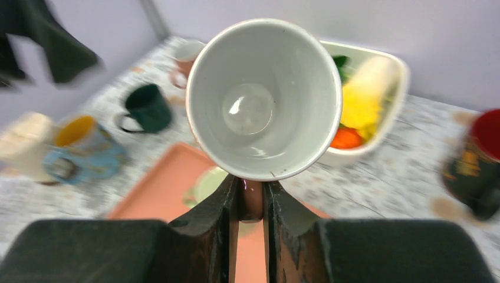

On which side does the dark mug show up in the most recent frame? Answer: Left.
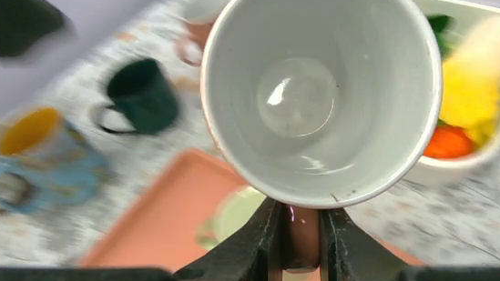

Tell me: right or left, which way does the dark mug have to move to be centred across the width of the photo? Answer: Right.
